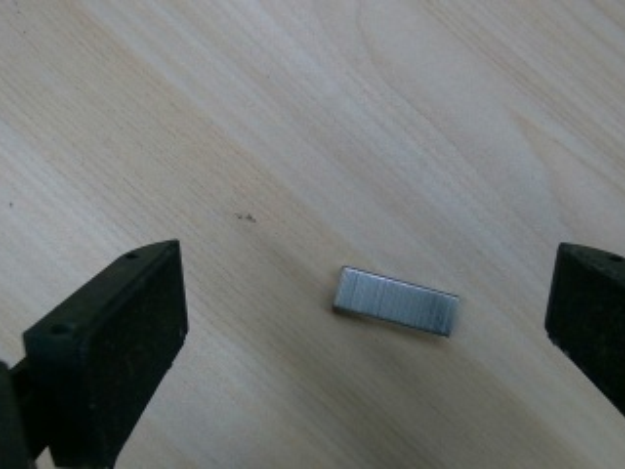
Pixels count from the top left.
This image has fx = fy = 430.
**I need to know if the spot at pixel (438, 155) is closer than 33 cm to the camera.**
Yes

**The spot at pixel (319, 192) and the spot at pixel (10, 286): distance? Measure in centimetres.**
About 9.9 cm

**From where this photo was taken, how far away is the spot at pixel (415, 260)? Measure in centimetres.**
About 13.4 cm

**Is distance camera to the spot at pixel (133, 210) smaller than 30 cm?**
Yes

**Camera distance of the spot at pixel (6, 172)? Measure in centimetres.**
About 13.6 cm

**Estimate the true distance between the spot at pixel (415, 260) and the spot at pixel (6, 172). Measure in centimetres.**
About 13.2 cm

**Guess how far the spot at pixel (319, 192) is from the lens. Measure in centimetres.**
About 13.6 cm

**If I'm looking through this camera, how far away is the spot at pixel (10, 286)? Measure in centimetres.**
About 13.3 cm

